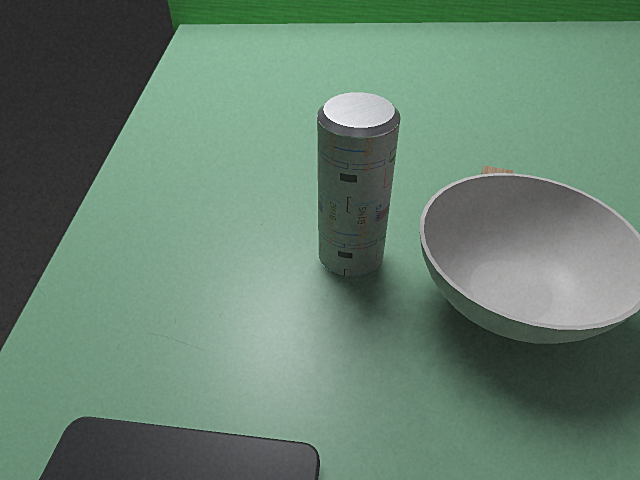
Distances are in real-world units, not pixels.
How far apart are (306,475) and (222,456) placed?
0.049m

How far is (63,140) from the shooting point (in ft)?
7.447

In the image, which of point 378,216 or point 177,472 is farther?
point 378,216

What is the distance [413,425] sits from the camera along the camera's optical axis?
29.5cm

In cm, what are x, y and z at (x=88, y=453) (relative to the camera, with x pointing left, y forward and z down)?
(13.2, 27.5, 12.2)

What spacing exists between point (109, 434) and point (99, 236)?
191 millimetres

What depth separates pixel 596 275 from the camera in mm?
354

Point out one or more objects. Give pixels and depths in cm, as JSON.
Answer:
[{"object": "can", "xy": [355, 180], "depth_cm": 31.2}]

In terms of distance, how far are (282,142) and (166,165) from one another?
124 millimetres

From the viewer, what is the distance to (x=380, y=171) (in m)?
0.312

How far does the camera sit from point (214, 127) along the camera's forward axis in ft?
1.795

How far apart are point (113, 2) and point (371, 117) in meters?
4.111

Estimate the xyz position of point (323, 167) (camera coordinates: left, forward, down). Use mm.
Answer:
(-2, 320, -48)

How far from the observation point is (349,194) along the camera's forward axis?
32.1 cm

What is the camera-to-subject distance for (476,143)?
0.521 meters

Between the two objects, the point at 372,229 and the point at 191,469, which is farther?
the point at 372,229

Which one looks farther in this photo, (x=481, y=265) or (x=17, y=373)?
(x=481, y=265)

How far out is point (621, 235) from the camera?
344 mm
